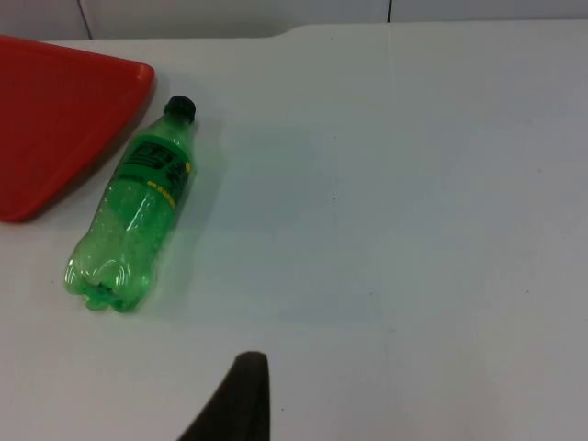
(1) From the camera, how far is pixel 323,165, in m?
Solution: 0.564 meters
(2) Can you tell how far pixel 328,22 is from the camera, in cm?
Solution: 73.6 centimeters
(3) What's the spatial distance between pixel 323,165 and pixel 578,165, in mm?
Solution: 247 millimeters
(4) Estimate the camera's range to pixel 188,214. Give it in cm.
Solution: 52.9 centimeters
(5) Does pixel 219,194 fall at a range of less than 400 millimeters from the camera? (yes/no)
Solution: no
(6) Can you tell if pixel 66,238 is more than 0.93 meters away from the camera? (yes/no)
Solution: no
